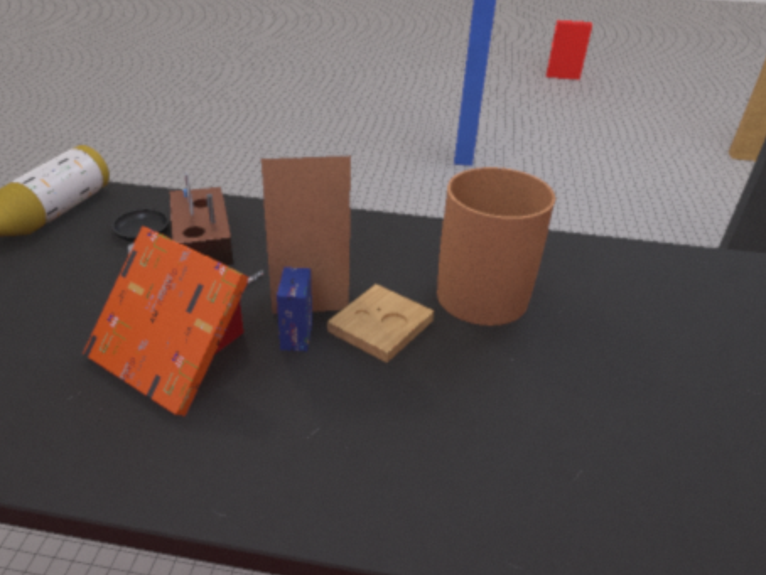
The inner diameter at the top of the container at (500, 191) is 0.100 meters.
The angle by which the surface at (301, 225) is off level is 90 deg.
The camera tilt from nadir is 54 deg.
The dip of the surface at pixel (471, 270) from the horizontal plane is 89 deg.
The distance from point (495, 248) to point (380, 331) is 0.139 meters.
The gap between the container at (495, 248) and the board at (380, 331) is 0.023 meters.
